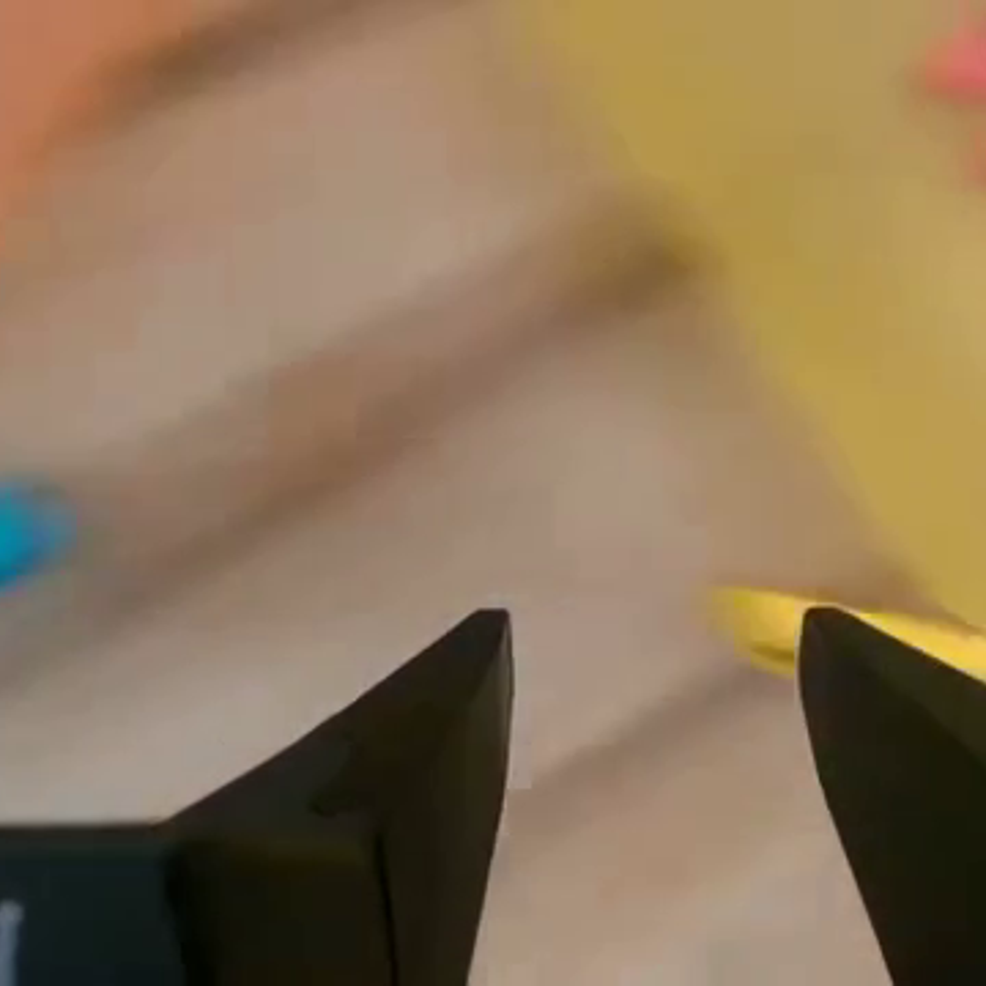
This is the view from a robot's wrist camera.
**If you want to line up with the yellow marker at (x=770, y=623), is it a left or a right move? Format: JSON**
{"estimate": "right"}

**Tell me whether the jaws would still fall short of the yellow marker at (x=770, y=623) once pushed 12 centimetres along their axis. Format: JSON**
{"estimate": false}

